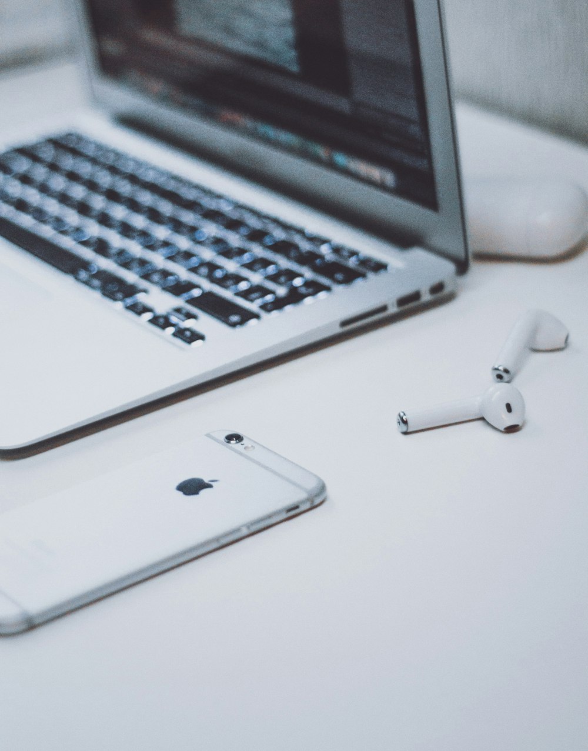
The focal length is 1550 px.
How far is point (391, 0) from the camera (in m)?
0.512
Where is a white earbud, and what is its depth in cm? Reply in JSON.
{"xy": [473, 409], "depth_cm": 46.3}
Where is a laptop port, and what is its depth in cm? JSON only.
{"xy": [364, 316], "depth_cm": 51.1}
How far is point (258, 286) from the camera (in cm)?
52.0
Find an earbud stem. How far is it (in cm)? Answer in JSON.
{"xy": [441, 415], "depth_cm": 46.1}
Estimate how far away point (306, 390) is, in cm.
48.7
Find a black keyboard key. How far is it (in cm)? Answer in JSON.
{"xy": [222, 309], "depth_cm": 50.7}
